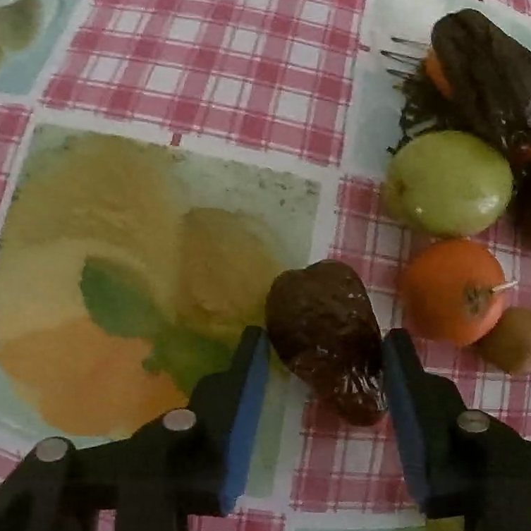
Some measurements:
narrower than 1 cm, the dark avocado? no
What's the camera depth reading for the table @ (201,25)? roughly 16.2 cm
